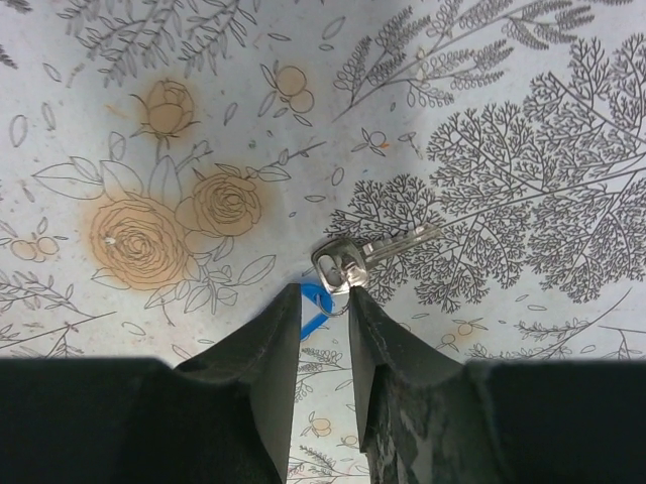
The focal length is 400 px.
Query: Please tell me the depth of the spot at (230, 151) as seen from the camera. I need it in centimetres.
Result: 14.5
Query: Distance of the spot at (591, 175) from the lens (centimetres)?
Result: 15.1
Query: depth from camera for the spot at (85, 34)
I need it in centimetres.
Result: 12.8
